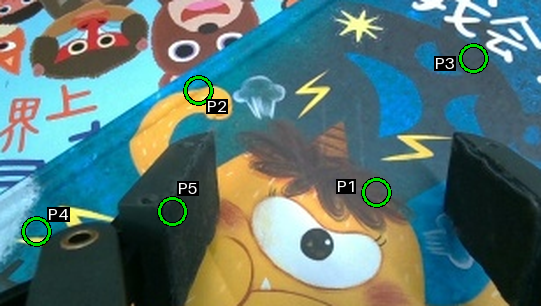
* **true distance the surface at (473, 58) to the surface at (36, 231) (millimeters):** 145
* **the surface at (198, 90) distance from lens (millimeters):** 129
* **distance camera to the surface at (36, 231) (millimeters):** 108
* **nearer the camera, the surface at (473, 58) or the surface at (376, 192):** surface at (376, 192)
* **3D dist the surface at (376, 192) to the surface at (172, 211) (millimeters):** 61
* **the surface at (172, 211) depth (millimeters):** 67
